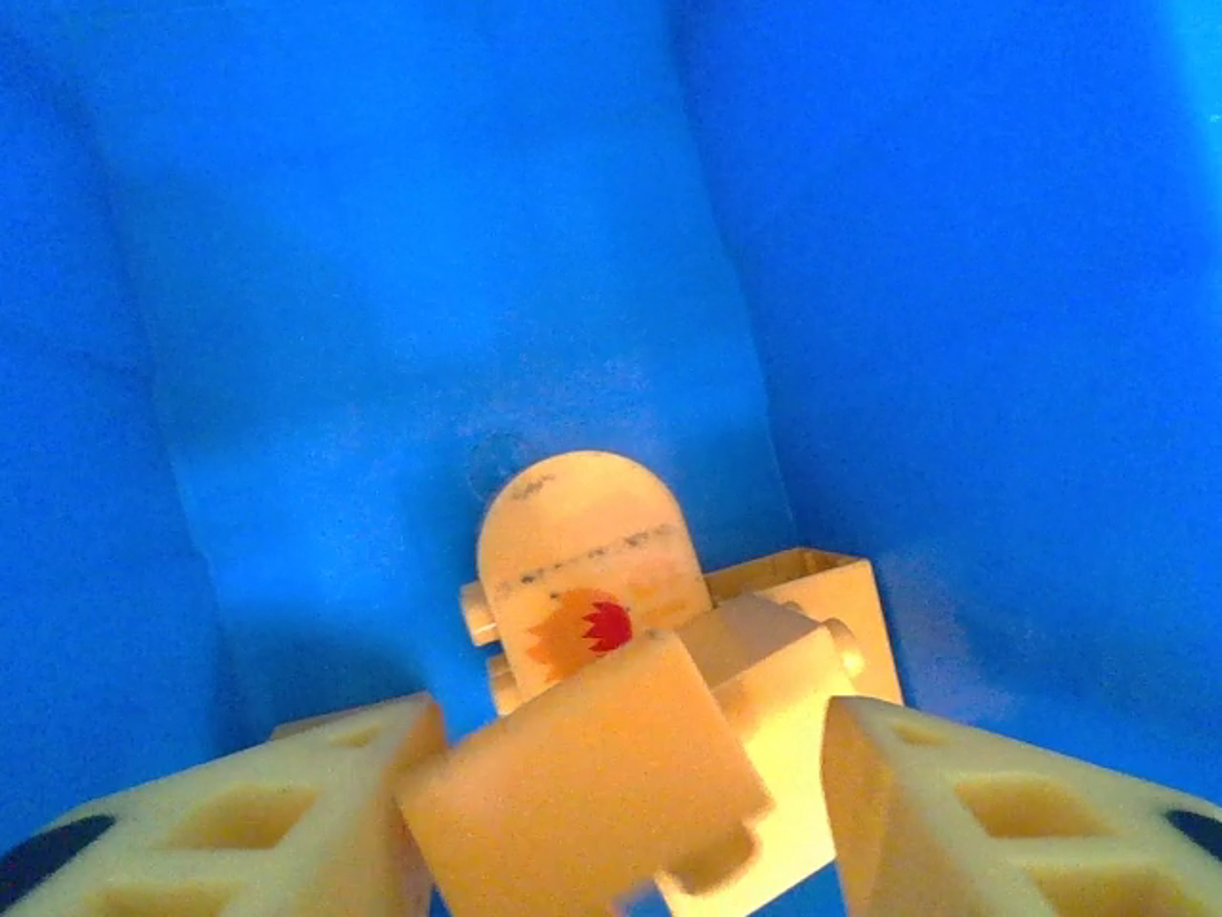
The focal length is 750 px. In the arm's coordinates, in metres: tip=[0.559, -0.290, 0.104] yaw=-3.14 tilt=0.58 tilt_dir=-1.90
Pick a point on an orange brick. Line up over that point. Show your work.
Orange brick: at (575, 784)
Going straight down, the gripper lands at: (630, 741)
Gap right in the picture ≈ -0.009 m
Gap up in the picture ≈ 0.001 m
Picture right, in the arm's axes = (cos(yaw), sin(yaw)) = (cos(-3.14), sin(-3.14)) = (-1.000, -0.002)
Picture up, in the arm's axes = (-sin(yaw), cos(yaw)) = (0.002, -1.000)
Move = gap right × picture right + gap up × picture up = -0.009 × (-1.000, -0.002) + 0.001 × (0.002, -1.000) = (0.009, -0.001) m
New position = tip + move = (0.559, -0.290) + (0.009, -0.001) = (0.568, -0.291) m
Distance to move = √(0.009² + (-0.001)²) = 0.009 m
Already lined up (within 0.02 m)? 0.009 < 0.02, so yes
